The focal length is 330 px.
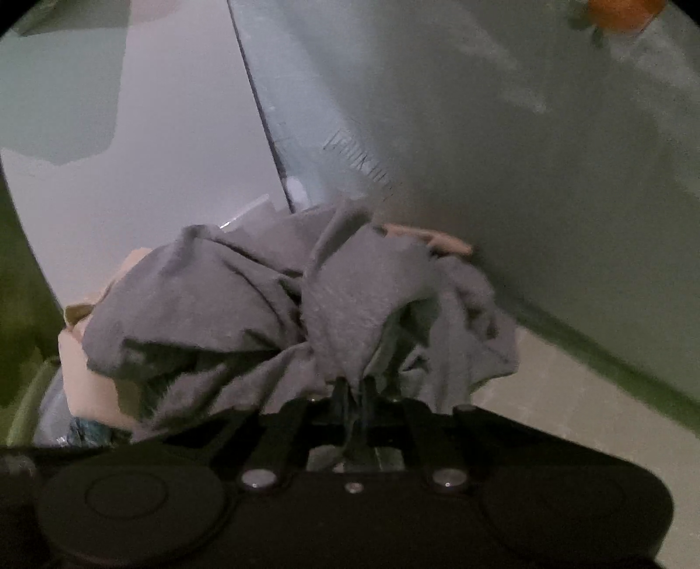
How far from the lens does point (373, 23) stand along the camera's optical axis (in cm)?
20.2

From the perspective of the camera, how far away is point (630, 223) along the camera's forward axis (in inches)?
6.08

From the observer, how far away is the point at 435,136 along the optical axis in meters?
0.254

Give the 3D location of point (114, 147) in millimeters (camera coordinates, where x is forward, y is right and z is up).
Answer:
(279, -290, 190)

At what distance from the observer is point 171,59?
0.913 ft

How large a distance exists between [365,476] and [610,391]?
0.945 ft

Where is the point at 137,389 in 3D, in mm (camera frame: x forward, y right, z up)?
(180, -148, -56)

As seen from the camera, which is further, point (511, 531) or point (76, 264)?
point (76, 264)

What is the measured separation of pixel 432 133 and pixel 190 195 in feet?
1.000

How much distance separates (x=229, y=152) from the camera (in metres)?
0.386

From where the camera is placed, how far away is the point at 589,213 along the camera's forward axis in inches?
7.08

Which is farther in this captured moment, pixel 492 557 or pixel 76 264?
pixel 76 264

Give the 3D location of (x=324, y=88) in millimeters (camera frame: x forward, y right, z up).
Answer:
(305, -36, 241)

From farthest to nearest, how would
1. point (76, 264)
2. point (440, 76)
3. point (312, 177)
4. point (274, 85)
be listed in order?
point (312, 177) → point (274, 85) → point (76, 264) → point (440, 76)

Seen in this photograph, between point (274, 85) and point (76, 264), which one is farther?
point (274, 85)

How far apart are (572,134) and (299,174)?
380 mm

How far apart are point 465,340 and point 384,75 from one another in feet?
0.774

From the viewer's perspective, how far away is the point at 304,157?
1.354 ft

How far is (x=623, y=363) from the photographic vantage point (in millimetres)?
238

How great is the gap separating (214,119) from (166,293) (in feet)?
1.026

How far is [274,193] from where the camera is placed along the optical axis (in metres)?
0.450

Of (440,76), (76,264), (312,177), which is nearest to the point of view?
(440,76)

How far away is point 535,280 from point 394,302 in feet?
0.643
